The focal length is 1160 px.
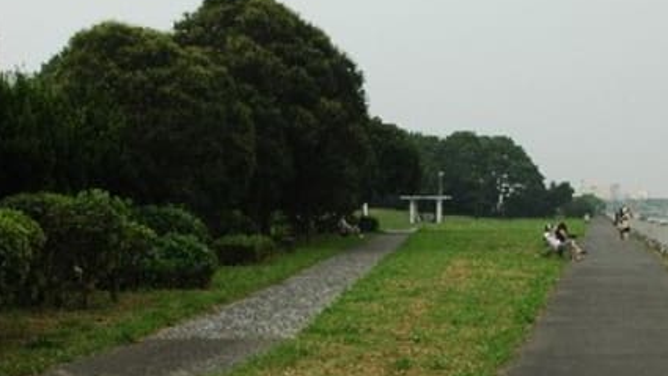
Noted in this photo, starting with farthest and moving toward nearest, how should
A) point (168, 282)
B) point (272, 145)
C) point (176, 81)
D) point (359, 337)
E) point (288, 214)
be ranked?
point (288, 214)
point (272, 145)
point (176, 81)
point (168, 282)
point (359, 337)

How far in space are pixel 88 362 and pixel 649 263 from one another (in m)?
21.7

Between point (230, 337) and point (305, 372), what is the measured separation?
3.17m

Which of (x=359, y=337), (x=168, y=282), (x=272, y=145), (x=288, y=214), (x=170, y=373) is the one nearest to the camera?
(x=170, y=373)

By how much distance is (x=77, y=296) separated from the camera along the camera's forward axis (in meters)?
18.3

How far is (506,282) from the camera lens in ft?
77.7

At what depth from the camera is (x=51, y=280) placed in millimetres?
17271

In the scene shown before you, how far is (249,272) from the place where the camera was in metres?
25.6

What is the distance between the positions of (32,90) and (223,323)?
7792 mm

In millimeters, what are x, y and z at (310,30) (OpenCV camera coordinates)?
(-783, -5266, 39171)

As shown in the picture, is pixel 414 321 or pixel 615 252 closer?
pixel 414 321

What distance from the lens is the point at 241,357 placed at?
1251cm

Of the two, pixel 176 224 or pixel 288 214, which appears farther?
pixel 288 214

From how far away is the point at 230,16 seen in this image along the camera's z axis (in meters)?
38.1

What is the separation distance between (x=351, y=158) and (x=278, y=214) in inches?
370

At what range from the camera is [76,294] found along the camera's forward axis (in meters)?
18.4

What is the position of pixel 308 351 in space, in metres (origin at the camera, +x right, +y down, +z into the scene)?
(-0.28, 1.82, 12.87)

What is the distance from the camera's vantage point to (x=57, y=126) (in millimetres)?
20885

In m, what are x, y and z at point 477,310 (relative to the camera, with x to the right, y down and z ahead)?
(2.19, 1.87, 17.60)

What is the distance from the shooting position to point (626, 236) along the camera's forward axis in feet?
174

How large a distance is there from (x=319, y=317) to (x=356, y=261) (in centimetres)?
1554

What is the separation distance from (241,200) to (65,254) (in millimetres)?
16864

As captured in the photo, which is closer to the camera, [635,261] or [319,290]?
[319,290]
